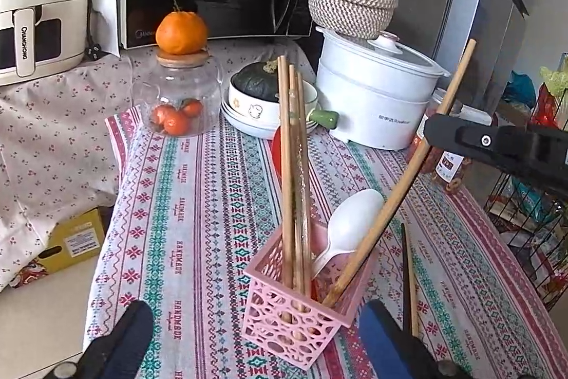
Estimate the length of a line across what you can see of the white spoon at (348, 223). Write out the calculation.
Actual size ≈ 7.9 cm
Endpoints: (315, 275), (371, 189)
Size in the image = √((371 − 315)² + (275 − 189)²) = 103 px
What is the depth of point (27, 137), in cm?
46.3
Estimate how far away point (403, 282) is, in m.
0.330
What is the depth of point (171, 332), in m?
0.261
